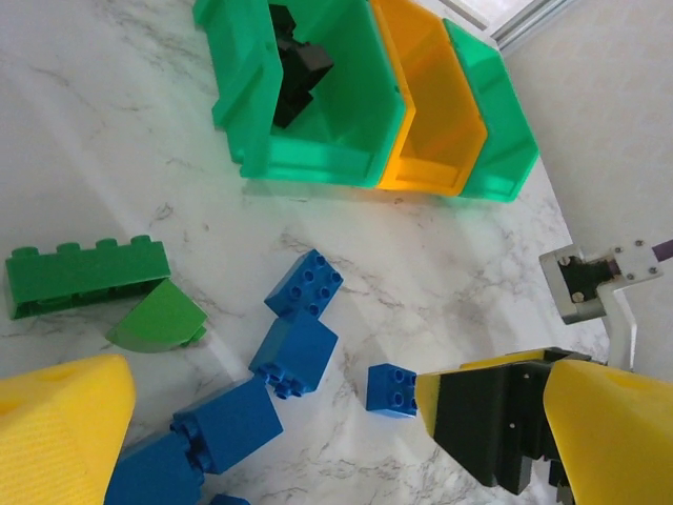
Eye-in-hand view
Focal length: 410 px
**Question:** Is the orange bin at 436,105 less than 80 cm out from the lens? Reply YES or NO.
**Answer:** YES

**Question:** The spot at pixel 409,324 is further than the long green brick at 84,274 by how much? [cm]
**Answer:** around 16.7 cm

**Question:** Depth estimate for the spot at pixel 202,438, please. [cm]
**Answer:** around 18.7 cm

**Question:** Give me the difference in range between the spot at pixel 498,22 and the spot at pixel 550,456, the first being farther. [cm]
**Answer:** around 59.4 cm

